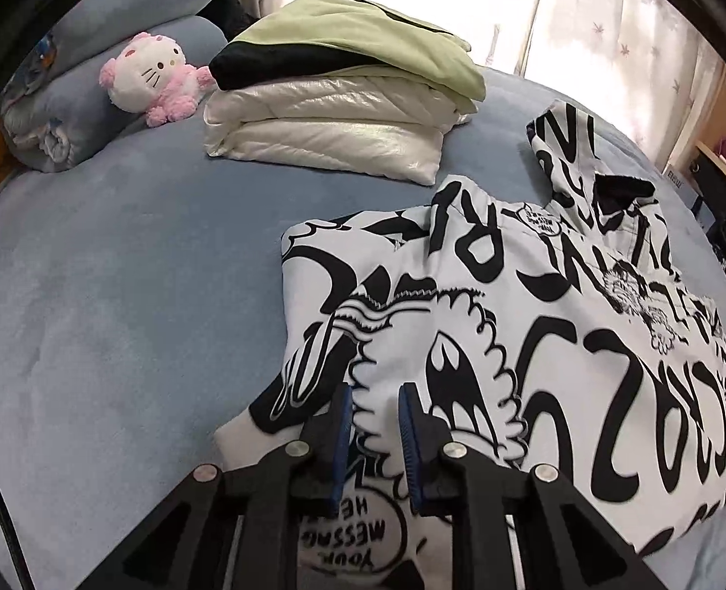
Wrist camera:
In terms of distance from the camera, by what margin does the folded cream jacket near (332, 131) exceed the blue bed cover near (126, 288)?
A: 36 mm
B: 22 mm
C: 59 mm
C
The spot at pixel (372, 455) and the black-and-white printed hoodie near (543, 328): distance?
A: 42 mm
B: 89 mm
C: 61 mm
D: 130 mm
D
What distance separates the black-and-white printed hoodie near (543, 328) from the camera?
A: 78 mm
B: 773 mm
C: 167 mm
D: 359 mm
C
